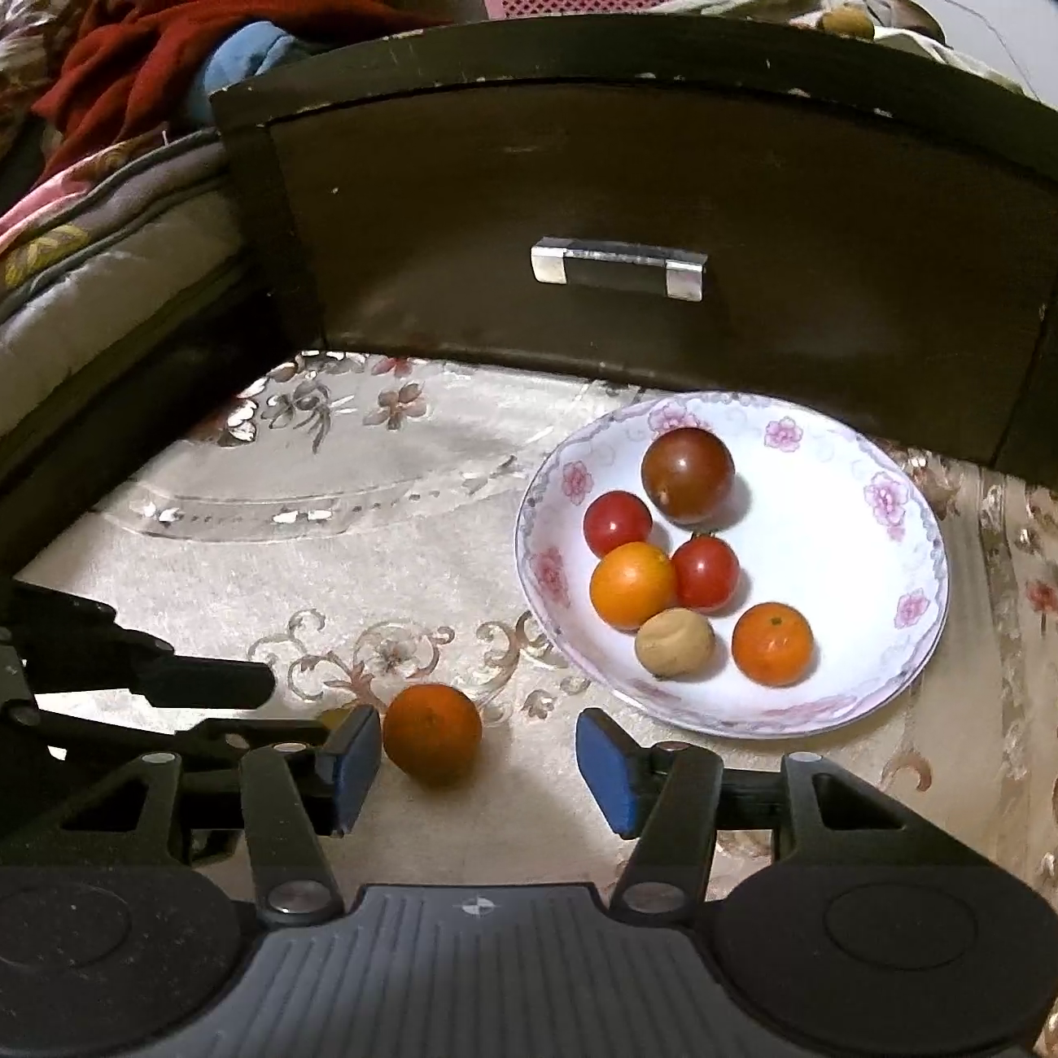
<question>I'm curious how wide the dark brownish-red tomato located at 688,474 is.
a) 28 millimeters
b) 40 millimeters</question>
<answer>b)</answer>
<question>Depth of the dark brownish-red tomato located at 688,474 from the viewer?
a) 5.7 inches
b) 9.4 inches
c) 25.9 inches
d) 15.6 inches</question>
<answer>b)</answer>
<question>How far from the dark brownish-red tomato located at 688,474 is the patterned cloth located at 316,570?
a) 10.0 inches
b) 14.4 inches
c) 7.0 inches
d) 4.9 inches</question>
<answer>c)</answer>
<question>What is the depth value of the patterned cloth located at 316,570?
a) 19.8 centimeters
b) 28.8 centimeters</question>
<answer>b)</answer>
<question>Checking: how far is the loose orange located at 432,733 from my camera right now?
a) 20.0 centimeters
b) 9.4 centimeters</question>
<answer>a)</answer>
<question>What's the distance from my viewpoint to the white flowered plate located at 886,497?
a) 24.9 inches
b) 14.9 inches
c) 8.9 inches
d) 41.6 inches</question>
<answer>c)</answer>
